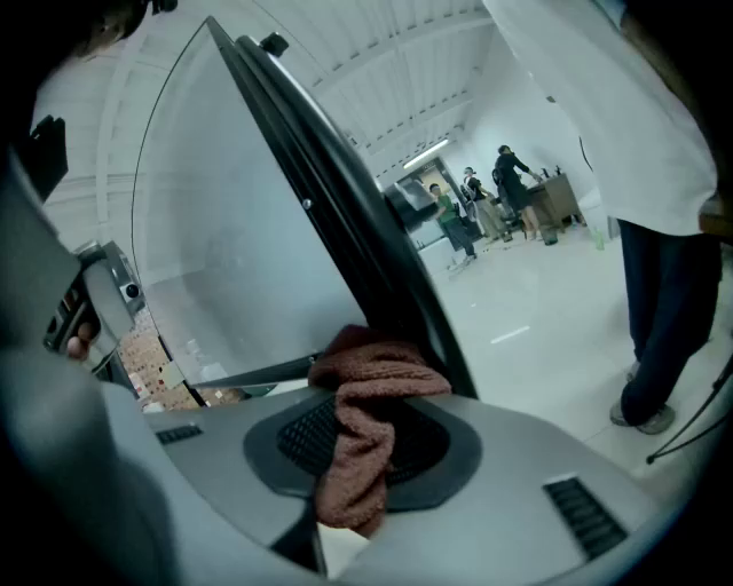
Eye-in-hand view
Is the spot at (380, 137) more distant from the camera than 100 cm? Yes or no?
yes
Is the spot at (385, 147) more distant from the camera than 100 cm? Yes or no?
yes
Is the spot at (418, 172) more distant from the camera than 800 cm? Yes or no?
no
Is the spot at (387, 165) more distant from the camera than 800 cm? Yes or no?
no
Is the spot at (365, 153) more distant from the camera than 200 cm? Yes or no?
yes
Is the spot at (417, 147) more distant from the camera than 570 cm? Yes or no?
no
